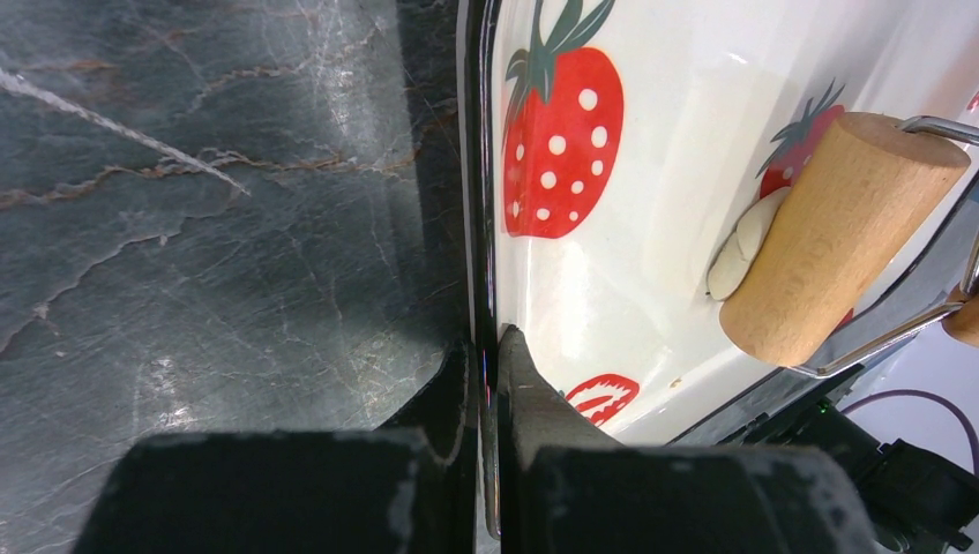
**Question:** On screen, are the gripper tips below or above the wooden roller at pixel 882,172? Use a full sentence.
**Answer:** The gripper tips appear below the wooden roller at pixel 882,172 in the 2D image.

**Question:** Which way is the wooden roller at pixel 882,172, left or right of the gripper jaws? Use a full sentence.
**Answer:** Compared with the jaws, the wooden roller at pixel 882,172 is off to the right.

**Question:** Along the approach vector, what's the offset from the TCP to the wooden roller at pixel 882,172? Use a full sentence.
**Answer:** The axial distance from the jaws to the wooden roller at pixel 882,172 is 4.4 centimetres.

